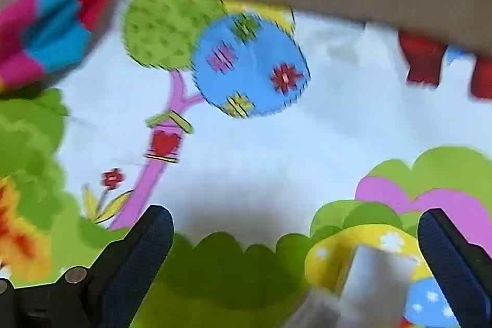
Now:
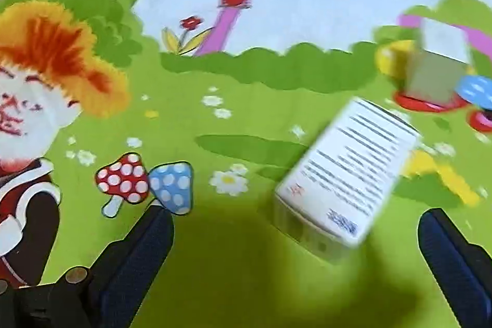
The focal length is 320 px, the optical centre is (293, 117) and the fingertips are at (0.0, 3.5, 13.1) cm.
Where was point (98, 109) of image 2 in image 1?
[25, 275]
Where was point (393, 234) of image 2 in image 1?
out of view
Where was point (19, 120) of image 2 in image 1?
out of view
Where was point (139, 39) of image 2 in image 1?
[61, 196]
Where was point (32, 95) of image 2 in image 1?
out of view
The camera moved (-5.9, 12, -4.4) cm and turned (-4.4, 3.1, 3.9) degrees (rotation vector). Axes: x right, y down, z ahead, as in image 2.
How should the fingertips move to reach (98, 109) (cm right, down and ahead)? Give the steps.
Same point in image 1: (25, 275)
Lens distortion: too large to triangulate
Depth by eye ≈ 18.9 cm
Right of the camera ≈ -13.3 cm
Down from the camera ≈ -0.6 cm
From the fingertips = (right, down, depth) - fingertips = (-13.3, -0.6, 18.9) - (0.0, 3.5, 13.1) = (-13.3, -4.1, 5.8) cm
Between the fingers? no
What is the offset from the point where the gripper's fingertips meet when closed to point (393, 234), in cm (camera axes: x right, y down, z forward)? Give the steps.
Same point in image 1: out of view, so can't triangulate
Depth by eye ≈ 16.0 cm
Right of the camera ≈ 5.4 cm
Down from the camera ≈ 6.3 cm
From the fingertips = (right, down, depth) - fingertips = (5.4, 6.3, 16.0) - (0.0, 3.5, 13.1) = (5.4, 2.8, 2.9) cm
Between the fingers? no
